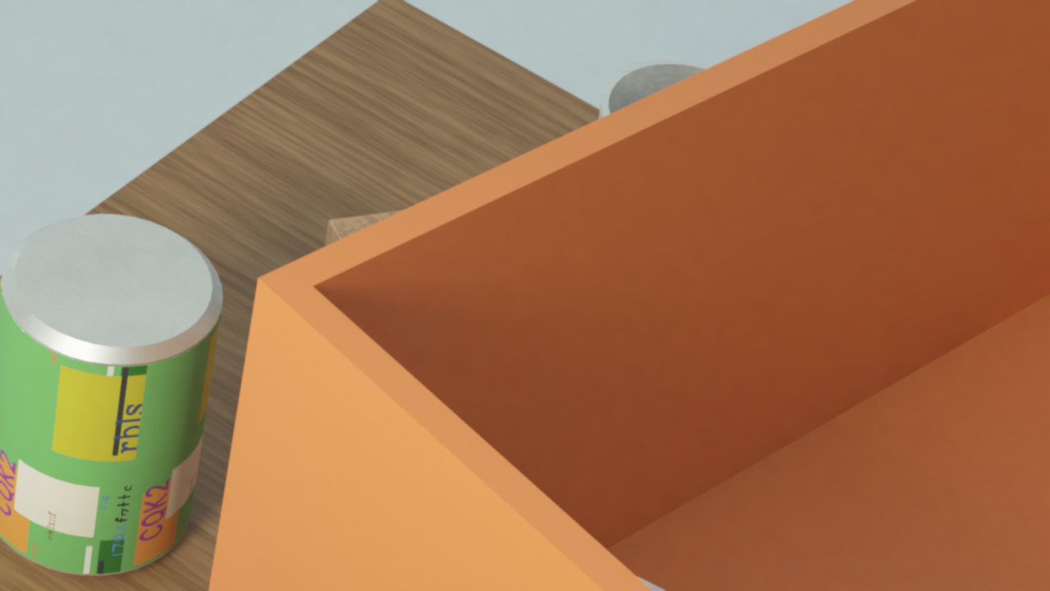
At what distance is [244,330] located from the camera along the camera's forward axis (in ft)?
4.111

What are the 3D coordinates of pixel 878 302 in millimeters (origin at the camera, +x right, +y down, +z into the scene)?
(133, 3, 1234)

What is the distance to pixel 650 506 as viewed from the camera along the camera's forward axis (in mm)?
1202

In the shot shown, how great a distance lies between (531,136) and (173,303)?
308 millimetres

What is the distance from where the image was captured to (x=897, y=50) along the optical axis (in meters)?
1.120

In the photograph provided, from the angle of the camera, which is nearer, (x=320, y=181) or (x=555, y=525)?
(x=555, y=525)

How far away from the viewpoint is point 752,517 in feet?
4.010

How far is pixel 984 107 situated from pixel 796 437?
0.151 m

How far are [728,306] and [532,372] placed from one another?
102mm

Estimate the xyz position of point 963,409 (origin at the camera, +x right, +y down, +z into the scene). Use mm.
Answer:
(172, 45, 1287)

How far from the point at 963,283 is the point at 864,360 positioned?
0.181 ft

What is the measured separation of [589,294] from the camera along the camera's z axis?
1.070 m

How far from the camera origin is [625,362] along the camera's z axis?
1118 millimetres

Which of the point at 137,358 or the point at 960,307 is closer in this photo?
the point at 137,358

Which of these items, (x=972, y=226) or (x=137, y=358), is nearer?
(x=137, y=358)

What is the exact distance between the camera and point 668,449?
1.183 meters

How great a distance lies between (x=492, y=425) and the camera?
1.078m

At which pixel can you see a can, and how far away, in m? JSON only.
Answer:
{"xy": [102, 391], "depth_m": 1.082}
